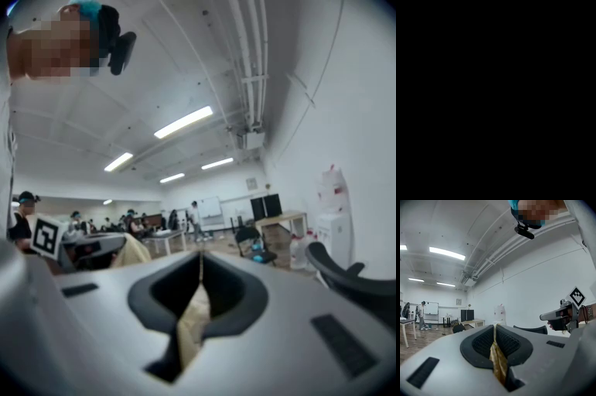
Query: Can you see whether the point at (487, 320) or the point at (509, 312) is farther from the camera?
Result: The point at (487, 320).
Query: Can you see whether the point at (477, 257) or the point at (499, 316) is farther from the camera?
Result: The point at (477, 257).
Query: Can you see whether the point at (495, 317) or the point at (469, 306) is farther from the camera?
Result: The point at (469, 306).
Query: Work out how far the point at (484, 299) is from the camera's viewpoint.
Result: About 2.75 meters.
